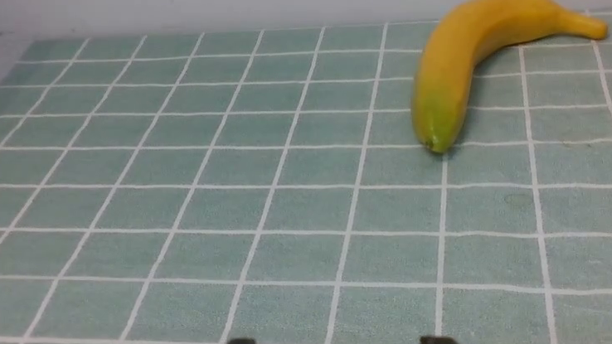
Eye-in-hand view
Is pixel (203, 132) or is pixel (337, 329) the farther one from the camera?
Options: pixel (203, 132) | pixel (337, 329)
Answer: pixel (203, 132)
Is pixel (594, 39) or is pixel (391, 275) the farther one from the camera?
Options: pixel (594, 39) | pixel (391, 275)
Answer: pixel (594, 39)
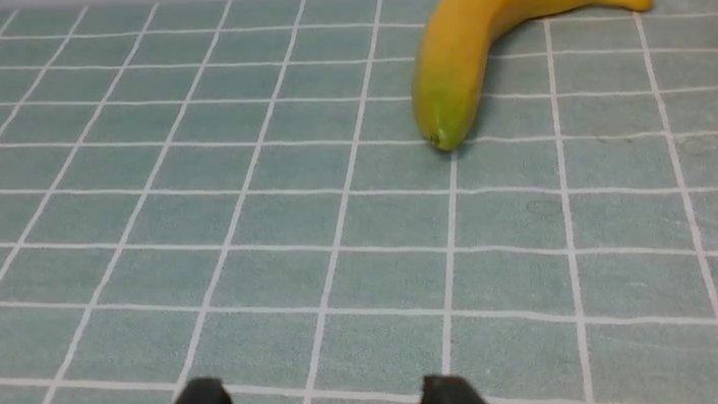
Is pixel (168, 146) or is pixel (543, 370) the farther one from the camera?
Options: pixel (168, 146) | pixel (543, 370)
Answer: pixel (168, 146)
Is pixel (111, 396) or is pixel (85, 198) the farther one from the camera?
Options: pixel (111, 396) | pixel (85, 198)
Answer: pixel (85, 198)
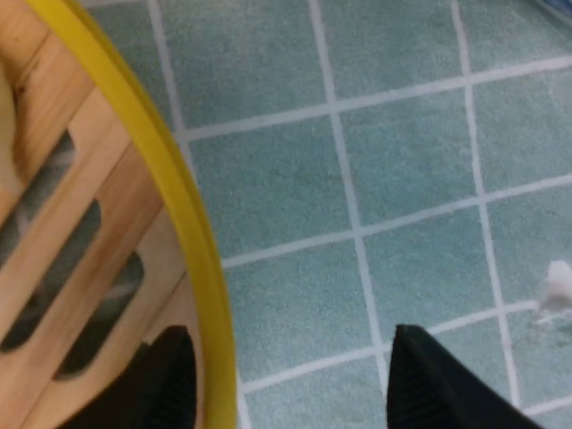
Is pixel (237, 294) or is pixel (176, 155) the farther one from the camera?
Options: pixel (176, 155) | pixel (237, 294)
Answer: pixel (237, 294)
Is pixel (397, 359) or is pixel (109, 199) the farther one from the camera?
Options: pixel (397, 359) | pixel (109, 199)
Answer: pixel (109, 199)
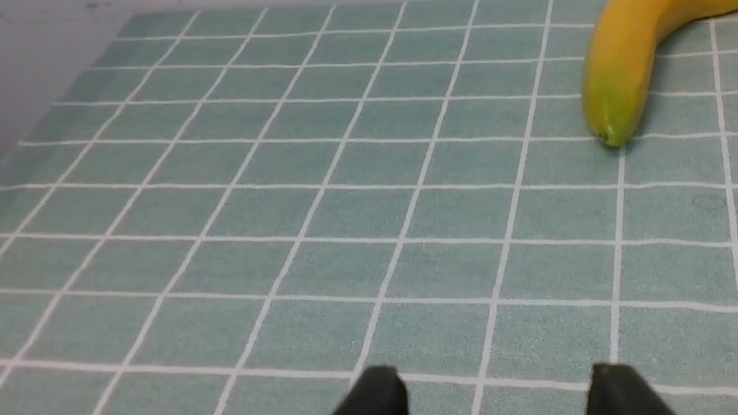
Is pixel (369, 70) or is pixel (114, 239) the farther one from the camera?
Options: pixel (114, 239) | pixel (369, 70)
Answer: pixel (369, 70)
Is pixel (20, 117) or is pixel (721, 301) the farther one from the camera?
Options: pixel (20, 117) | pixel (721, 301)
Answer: pixel (20, 117)
